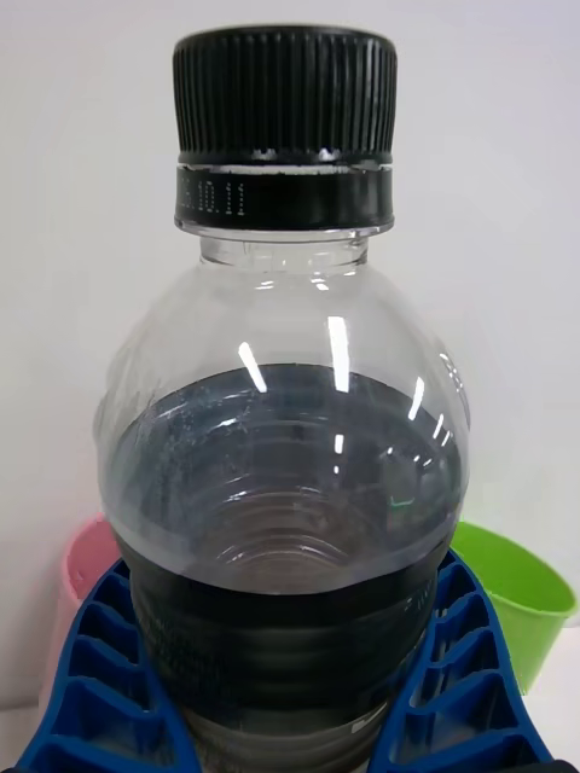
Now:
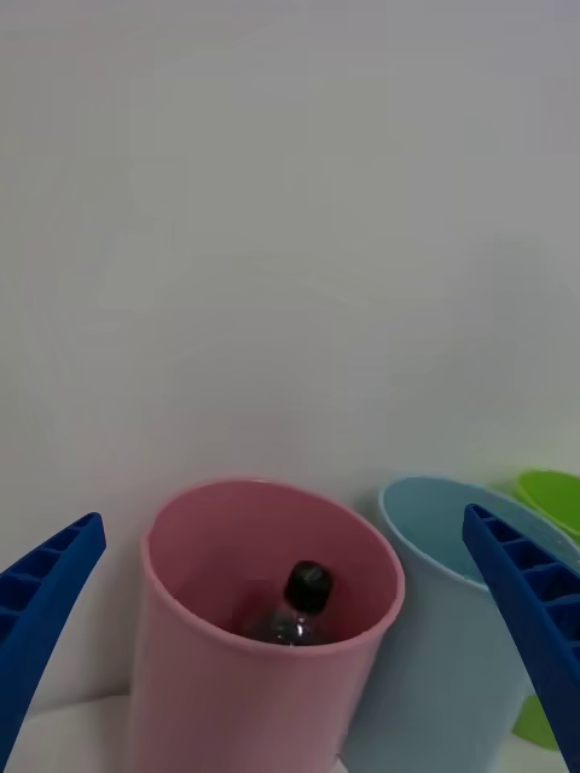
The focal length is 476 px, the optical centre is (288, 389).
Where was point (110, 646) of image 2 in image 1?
[28, 664]
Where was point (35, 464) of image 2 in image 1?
out of view
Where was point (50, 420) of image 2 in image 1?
out of view
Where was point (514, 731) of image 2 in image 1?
out of view
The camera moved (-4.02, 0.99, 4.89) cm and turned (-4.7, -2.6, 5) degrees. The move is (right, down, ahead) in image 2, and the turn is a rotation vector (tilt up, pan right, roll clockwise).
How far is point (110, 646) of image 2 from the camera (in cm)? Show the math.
Same point in image 1: (28, 664)
Lens distortion: small
Corrected for the turn = (28, 664) rotated by (4.7, 2.6, -5) degrees = (87, 628)
Shift in x = 87 - 110 = -23 px
Pixels from centre = 87 - 288 = -201 px
Depth = (focal length × move right - pixels from centre × move ahead) / shift = (476 × (-4.02) - (-201) × 4.89) / (-23) = (-1913.52 - (-982.89)) / (-23) = -930.63 / (-23) = 40.5 cm
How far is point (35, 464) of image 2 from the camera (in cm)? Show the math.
Same point in image 1: out of view, so can't triangulate
Depth by eye ≈ 32.6 cm
